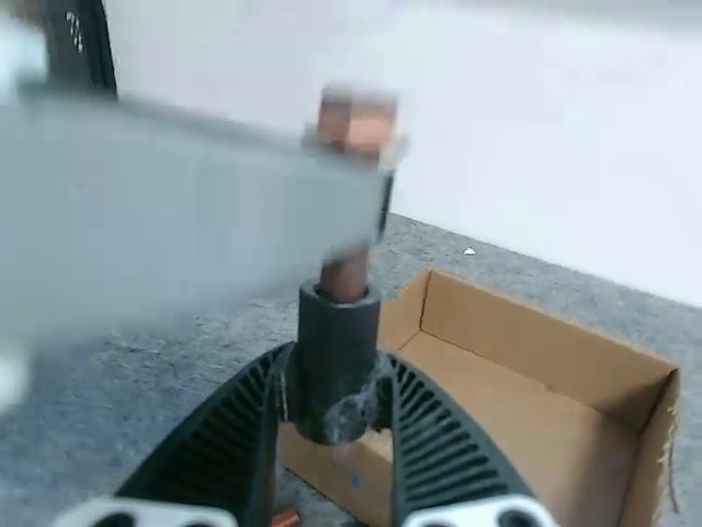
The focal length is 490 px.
- Is point <574, 504> further back in the scene than point <407, 272>? True or false?
- False
- Next: point <574, 306> or point <545, 474>, which is closer to the camera?
- Point <545, 474>
- is point <425, 230> closer than 130 cm to the camera
True or false?
- True
- What is the Euclidean distance between point <574, 306> and point <529, 101>?
- Approximately 17.7 cm
